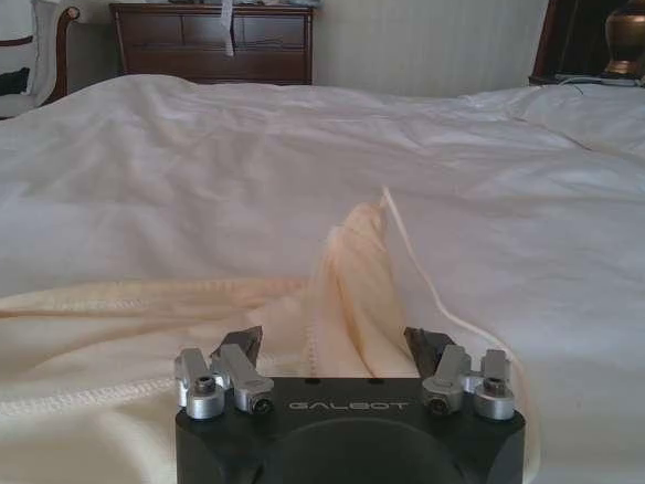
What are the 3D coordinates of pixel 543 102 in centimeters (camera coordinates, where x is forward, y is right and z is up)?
(97.2, 49.6, 31.3)

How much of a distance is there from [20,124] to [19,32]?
299.7 cm

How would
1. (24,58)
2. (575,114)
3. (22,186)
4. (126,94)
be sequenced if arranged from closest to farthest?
1. (22,186)
2. (575,114)
3. (126,94)
4. (24,58)

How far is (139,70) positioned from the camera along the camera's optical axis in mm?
2603

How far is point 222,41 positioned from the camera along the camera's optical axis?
2.546m

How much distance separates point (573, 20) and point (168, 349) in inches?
137.42

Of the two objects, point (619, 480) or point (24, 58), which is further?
point (24, 58)

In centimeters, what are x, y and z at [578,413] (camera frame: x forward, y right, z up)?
(22.0, 12.9, -8.7)

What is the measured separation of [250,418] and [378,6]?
328.3cm

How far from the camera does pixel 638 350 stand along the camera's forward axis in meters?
0.261

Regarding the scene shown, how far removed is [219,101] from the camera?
1.001 m

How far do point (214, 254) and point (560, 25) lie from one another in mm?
3359

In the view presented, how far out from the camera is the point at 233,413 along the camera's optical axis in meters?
0.122

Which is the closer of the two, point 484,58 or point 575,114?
point 575,114

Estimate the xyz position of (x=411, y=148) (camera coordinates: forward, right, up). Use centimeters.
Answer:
(71.4, 14.6, 15.4)

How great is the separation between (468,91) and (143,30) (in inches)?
87.85

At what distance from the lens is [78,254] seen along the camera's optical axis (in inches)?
12.68

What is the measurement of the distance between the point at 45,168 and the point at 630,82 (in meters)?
2.056

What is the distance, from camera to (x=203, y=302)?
271mm

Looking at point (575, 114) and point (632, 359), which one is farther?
point (575, 114)

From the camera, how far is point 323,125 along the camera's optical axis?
0.789 metres

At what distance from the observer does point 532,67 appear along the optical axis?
10.188ft

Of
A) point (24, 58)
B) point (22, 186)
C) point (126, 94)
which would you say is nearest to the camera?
point (22, 186)
